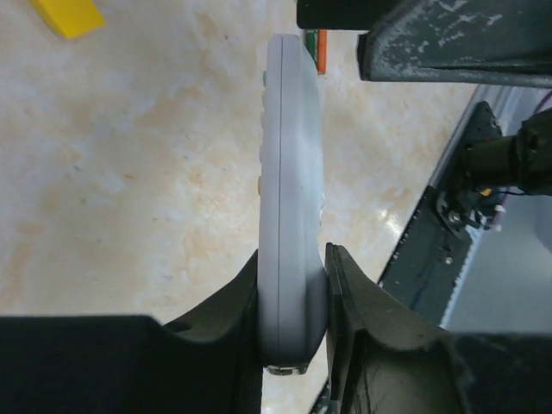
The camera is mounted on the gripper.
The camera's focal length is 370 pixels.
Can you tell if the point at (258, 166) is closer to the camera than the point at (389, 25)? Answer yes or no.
No
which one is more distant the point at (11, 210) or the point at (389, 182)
The point at (389, 182)
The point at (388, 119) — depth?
39.3 centimeters
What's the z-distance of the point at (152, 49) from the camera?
25.5 centimeters
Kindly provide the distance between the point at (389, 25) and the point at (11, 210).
21.3 centimeters
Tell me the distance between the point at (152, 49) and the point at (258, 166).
11.0 centimeters
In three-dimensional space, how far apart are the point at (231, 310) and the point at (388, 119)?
35.1 centimeters
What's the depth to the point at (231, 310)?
8.9 centimeters
